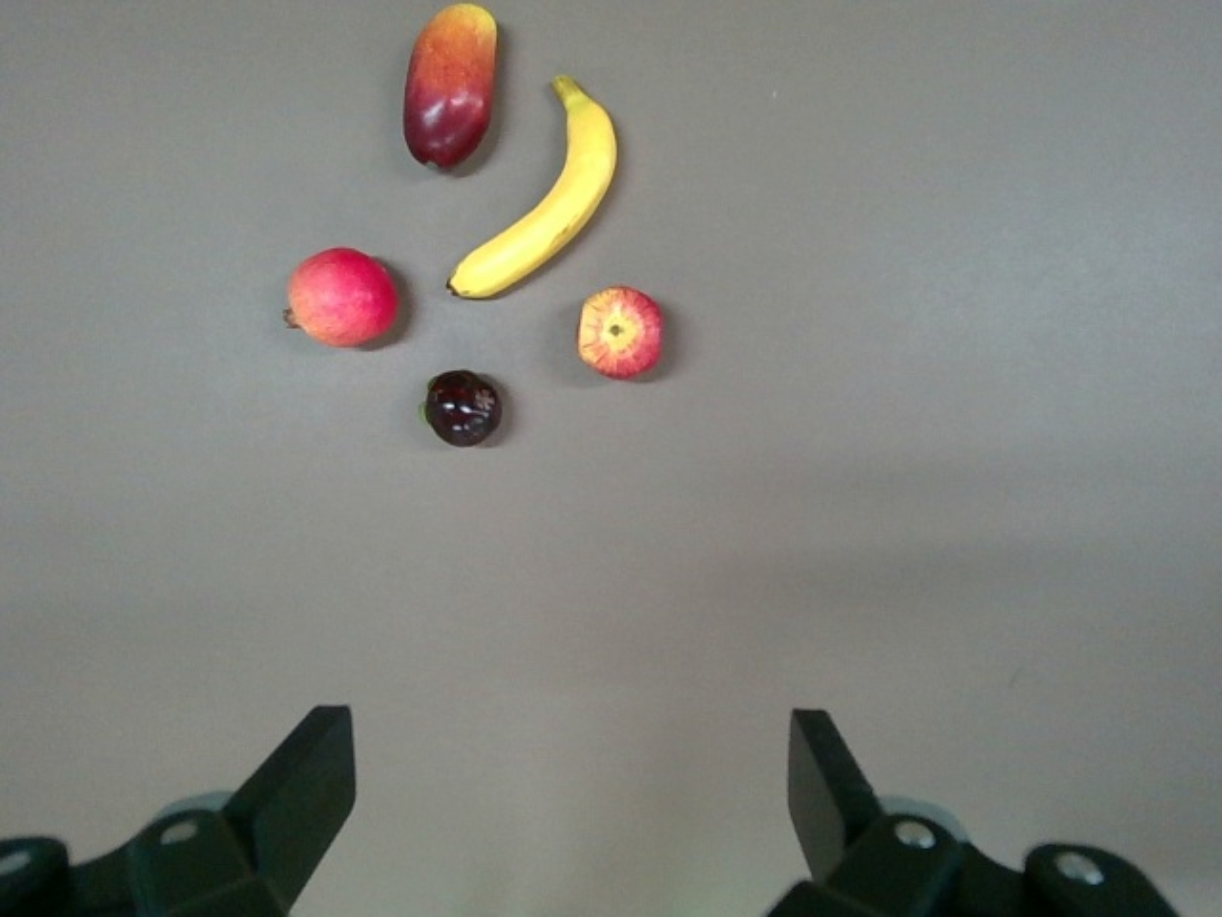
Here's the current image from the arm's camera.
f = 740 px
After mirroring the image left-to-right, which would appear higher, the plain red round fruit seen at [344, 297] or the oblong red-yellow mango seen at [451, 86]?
the oblong red-yellow mango
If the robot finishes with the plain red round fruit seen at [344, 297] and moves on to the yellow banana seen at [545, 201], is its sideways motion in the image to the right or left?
right
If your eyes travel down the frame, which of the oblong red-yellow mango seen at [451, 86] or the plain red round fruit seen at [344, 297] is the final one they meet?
the plain red round fruit
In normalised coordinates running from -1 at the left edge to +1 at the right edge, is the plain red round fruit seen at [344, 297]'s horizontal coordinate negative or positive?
negative
